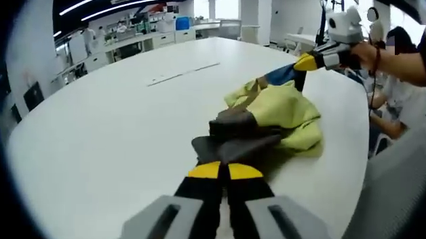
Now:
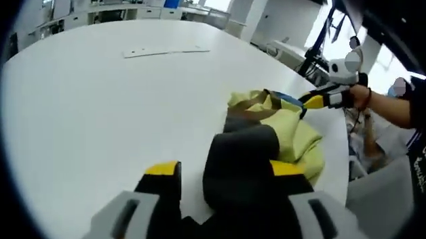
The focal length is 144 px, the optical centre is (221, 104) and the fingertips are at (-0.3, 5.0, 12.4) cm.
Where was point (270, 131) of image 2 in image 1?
[249, 113]
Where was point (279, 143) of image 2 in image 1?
[258, 120]
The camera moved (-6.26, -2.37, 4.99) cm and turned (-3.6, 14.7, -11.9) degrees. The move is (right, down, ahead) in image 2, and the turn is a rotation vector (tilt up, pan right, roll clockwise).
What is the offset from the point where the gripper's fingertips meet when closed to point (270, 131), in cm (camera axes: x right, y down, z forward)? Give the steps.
Match in image 1: (249, 113)
Lens distortion: small
Corrected for the turn = (249, 113) rotated by (3.6, -14.7, 11.9) degrees = (210, 106)
Shift in x = 210 - 270 = -60 px
Pixels from centre = 210 - 221 = -11 px
Depth = (focal length * move right - pixels from centre * move ahead) / shift = (144 * (-6.26) - (-11) * 4.99) / (-60) = (-901.44 - (-54.89)) / (-60) = -846.55 / (-60) = 14.1 cm
Right of the camera: about 5.1 cm
Down from the camera: about 2.7 cm
Offset = (right, down, depth) - fingertips = (5.1, 2.7, 14.1) - (-0.3, 5.0, 12.4) = (5.4, -2.3, 1.7) cm
Between the fingers? no
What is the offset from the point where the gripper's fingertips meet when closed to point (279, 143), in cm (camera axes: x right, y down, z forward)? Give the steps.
Match in image 1: (258, 120)
Lens distortion: small
Corrected for the turn = (258, 120) rotated by (3.6, -14.7, 11.9) degrees = (217, 114)
Shift in x = 217 - 279 = -62 px
Pixels from centre = 217 - 221 = -4 px
Depth = (focal length * move right - pixels from centre * move ahead) / shift = (144 * (-6.26) - (-4) * 4.99) / (-62) = (-901.44 - (-19.96)) / (-62) = -881.48 / (-62) = 14.2 cm
Right of the camera: about 6.2 cm
Down from the camera: about 4.1 cm
Offset = (right, down, depth) - fingertips = (6.2, 4.1, 14.2) - (-0.3, 5.0, 12.4) = (6.5, -0.9, 1.8) cm
Between the fingers? no
